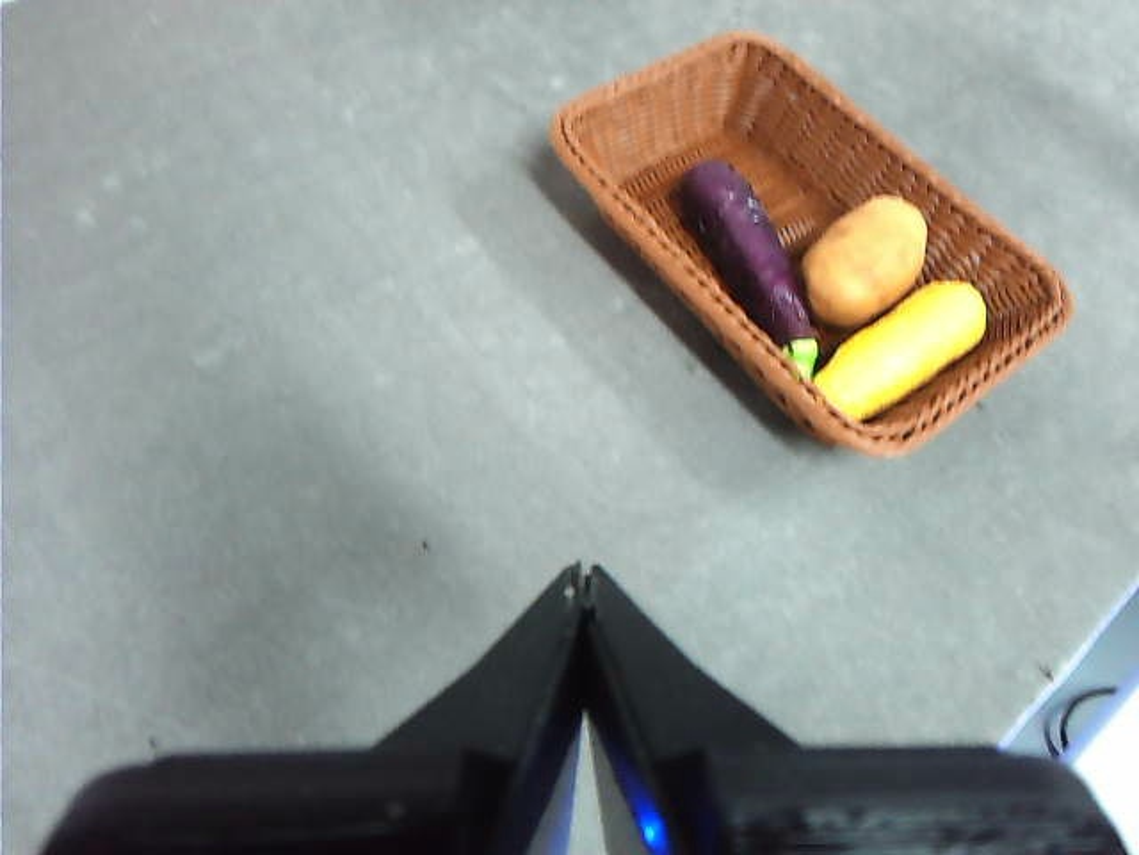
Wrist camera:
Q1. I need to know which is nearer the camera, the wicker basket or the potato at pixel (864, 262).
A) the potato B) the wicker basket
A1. A)

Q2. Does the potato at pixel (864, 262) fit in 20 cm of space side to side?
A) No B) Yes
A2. B)

